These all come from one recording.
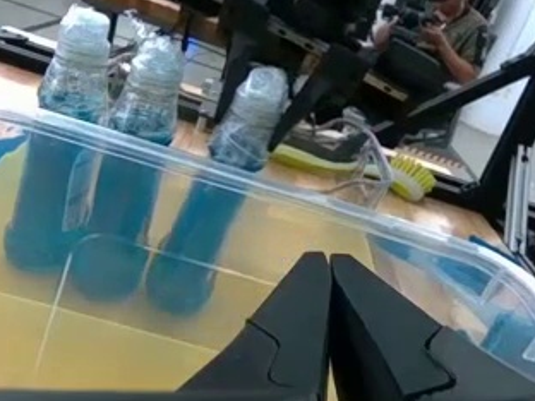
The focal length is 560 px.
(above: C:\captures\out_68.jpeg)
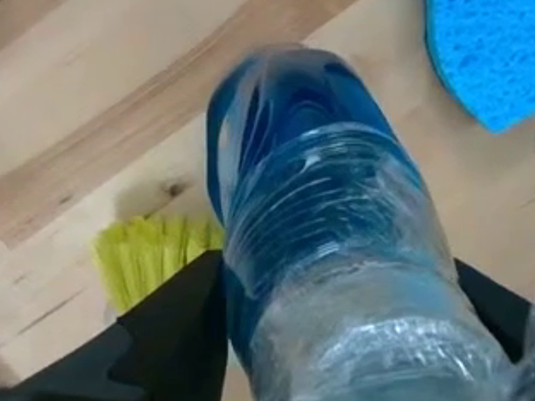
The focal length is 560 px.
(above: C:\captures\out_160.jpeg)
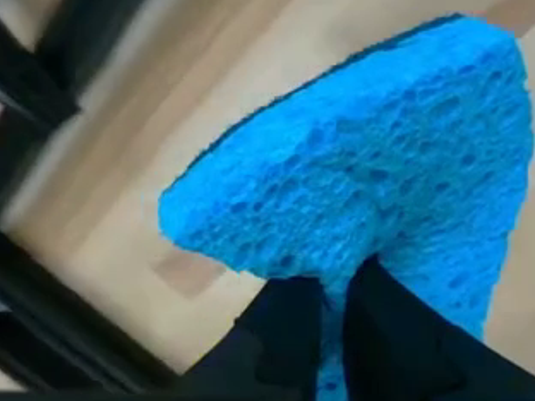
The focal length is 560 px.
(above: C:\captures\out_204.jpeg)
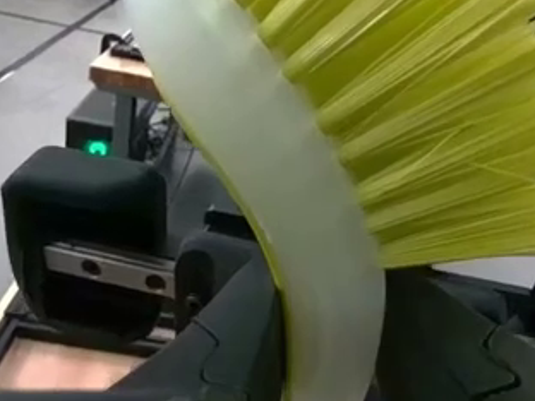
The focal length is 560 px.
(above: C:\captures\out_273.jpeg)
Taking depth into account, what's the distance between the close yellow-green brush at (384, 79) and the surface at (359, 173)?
Roughly 0.015 m.

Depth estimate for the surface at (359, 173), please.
Roughly 0.087 m.

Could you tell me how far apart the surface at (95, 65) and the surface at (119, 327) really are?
Roughly 1.531 m.

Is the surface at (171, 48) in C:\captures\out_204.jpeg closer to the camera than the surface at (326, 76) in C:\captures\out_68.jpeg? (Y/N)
Y.

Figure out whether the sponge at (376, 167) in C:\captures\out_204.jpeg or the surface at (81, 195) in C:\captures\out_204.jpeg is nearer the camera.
The sponge at (376, 167) in C:\captures\out_204.jpeg.

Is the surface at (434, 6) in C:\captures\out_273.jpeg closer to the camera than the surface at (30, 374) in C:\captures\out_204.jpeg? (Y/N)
Y.

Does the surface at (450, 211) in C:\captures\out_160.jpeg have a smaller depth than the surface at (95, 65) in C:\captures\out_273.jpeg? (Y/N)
Y.

